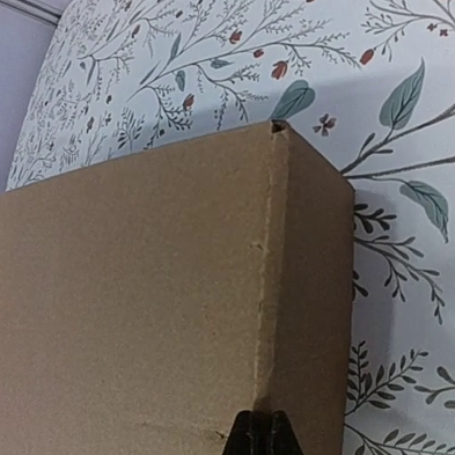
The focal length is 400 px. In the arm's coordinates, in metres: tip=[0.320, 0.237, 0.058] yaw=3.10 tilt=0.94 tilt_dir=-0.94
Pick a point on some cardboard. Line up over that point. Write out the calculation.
Cardboard: at (159, 292)
Going straight down, the gripper lands at: (262, 427)
Error right in the picture ≈ -0.043 m
Error up in the picture ≈ 0.038 m
Picture right, in the arm's axes = (cos(yaw), sin(yaw)) = (cos(3.10), sin(3.10)) = (-0.999, 0.042)
Picture up, in the arm's axes = (-sin(yaw), cos(yaw)) = (-0.042, -0.999)
Move = error right · picture right + error up · picture up = -0.043 · (-0.999, 0.042) + 0.038 · (-0.042, -0.999) = (0.041, -0.040) m
New position = tip + move = (0.320, 0.237) + (0.041, -0.040) = (0.361, 0.197) m
Distance to move = √(0.041² + (-0.040)²) = 0.057 m
Lined up before moving (within 0.02 m)? 0.057 ≥ 0.02, so no
